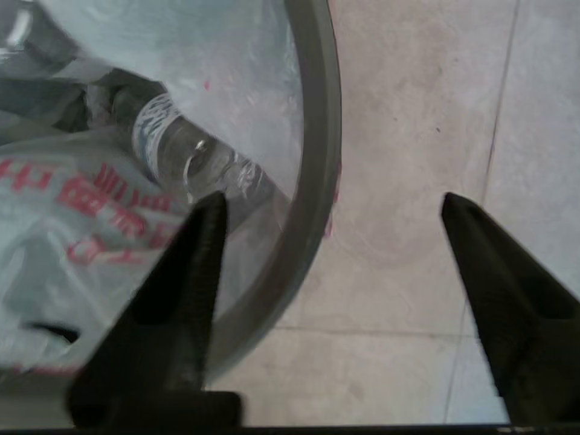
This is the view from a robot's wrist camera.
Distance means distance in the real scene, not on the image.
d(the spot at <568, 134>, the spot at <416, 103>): 6.4 inches.
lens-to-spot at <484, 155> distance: 15.6 inches.
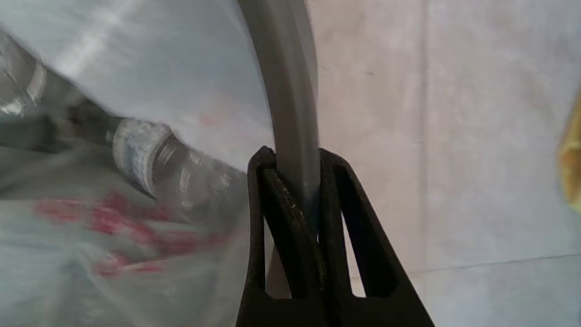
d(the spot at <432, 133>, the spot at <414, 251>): 5.6 inches.
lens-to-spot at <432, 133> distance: 19.0 inches.
